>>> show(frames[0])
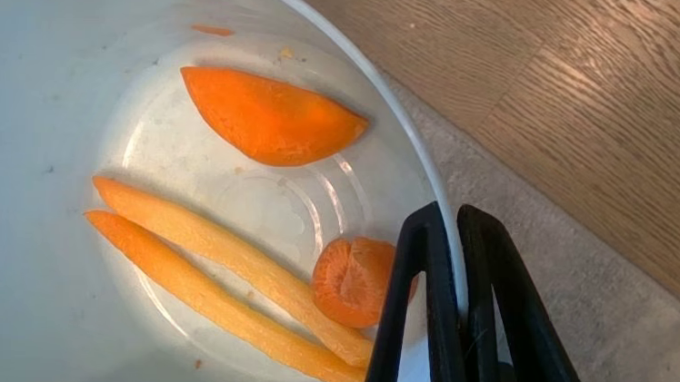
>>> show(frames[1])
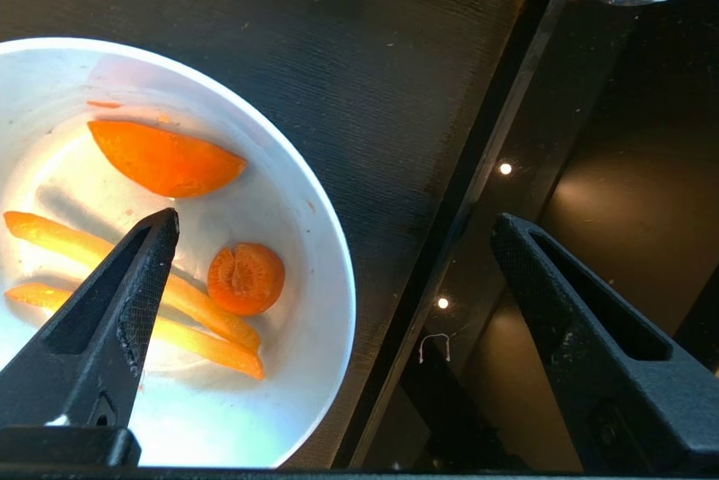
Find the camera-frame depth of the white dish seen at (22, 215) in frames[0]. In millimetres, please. 143
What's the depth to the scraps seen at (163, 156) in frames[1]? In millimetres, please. 129
